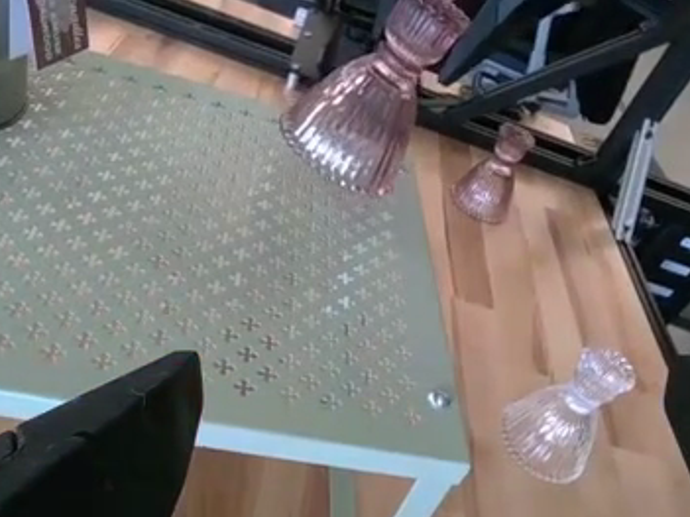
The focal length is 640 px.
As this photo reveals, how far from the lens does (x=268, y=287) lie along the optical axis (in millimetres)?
277

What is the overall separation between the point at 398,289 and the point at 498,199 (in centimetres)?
41.5

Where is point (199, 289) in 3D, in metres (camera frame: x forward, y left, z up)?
(0.263, 0.059, -0.013)

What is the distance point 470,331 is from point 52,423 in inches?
19.13

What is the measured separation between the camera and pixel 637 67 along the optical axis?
0.75m

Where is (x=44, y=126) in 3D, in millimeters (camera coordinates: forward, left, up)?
(309, 141, 62)

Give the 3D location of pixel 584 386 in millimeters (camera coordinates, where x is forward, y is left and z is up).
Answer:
(418, -162, -86)

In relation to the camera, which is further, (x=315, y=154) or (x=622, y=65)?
(x=622, y=65)

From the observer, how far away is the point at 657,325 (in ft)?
2.10

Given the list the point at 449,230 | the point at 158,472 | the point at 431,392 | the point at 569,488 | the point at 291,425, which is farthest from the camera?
the point at 449,230

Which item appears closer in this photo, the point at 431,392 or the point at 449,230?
the point at 431,392

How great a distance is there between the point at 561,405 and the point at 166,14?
629mm

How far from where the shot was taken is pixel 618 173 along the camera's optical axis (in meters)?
0.81

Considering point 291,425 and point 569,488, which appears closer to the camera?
point 291,425

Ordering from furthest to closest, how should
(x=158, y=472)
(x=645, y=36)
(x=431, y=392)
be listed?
(x=645, y=36) → (x=431, y=392) → (x=158, y=472)

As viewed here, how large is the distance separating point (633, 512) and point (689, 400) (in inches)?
16.34

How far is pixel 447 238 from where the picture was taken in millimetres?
636

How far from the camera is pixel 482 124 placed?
0.83 meters

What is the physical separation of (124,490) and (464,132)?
2.533 ft

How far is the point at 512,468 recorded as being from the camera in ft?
1.45

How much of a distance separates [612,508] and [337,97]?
35.2cm

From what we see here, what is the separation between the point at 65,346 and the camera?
0.22 m

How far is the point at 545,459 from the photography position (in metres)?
0.44
